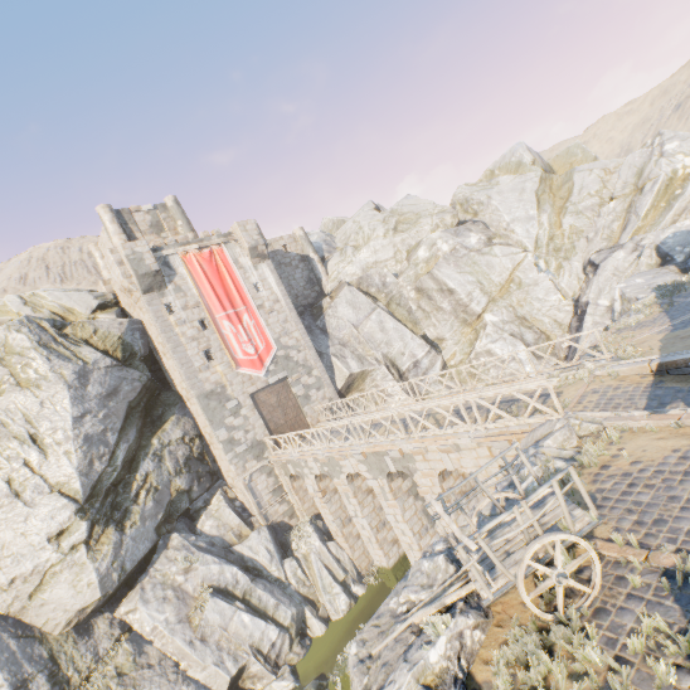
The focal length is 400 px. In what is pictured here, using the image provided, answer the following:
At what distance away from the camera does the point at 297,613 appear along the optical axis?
20.0m

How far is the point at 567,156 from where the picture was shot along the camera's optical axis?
3535cm

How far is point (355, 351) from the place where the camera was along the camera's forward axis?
31130mm

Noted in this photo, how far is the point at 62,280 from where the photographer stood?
260ft

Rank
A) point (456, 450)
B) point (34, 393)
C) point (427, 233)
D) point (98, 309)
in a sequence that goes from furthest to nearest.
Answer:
point (427, 233) > point (98, 309) > point (34, 393) > point (456, 450)

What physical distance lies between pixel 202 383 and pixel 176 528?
26.2ft

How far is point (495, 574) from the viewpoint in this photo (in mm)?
5808

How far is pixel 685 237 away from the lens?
847 inches

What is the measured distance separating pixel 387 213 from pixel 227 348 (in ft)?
69.7

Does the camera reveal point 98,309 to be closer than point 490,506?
No

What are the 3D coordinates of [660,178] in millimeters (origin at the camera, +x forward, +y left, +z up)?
(23866, -18629, 9832)

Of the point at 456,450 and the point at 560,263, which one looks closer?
the point at 456,450

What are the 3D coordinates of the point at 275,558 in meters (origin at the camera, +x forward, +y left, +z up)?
(21.78, 3.82, -11.71)

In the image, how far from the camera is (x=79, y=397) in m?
20.1

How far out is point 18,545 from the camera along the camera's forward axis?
17.4 meters

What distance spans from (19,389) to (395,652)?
70.7ft

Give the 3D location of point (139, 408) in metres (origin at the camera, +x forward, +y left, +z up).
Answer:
(22.88, 11.65, -3.62)

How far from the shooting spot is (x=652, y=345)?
13.3 meters

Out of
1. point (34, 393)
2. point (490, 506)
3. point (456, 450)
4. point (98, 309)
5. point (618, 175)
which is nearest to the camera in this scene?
point (490, 506)

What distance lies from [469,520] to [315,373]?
72.4 ft

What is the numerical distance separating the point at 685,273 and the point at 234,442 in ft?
84.0

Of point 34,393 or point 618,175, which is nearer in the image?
point 34,393

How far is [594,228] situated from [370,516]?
2417cm
